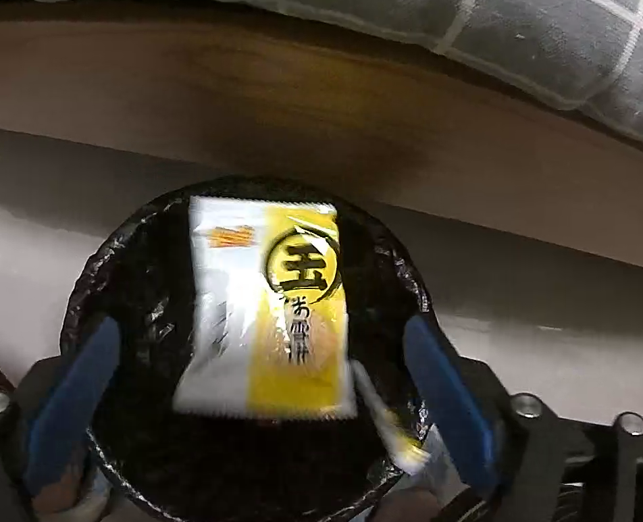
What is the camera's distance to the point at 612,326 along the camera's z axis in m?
0.596

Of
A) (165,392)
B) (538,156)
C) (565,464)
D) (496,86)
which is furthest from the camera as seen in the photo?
(165,392)

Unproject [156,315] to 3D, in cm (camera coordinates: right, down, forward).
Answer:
(-15.8, 5.6, 37.9)

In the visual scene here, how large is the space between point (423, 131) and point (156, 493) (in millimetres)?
307

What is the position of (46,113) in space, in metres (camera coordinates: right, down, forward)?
(-0.201, -0.105, 0.243)

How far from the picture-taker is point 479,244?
1.901 feet

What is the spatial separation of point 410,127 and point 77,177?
53.0cm

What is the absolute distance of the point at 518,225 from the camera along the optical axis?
303 millimetres

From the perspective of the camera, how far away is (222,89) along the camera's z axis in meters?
0.183

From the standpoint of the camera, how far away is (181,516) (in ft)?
0.852

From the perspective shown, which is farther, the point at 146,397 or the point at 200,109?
the point at 146,397

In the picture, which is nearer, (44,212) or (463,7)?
(463,7)

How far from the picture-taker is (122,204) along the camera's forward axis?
53.0cm

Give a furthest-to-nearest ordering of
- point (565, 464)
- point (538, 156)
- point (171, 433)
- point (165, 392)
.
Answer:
point (165, 392)
point (171, 433)
point (538, 156)
point (565, 464)

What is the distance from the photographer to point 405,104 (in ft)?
0.555

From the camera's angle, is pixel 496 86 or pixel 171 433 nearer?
pixel 496 86

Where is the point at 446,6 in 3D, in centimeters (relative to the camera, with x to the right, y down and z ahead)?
(3.4, -6.3, 8.8)

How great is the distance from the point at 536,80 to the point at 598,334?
0.664m

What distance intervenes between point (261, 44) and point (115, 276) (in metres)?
0.223

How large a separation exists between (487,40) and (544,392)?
2.056ft

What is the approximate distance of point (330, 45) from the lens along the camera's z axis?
13.7 centimetres

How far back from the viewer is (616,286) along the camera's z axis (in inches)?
23.79

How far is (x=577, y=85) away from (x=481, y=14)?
0.126ft
